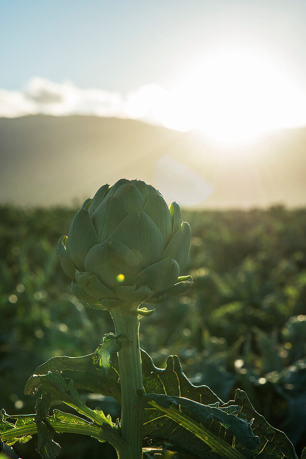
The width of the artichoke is 10 cm.
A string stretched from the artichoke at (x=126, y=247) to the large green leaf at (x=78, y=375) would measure 12 cm.
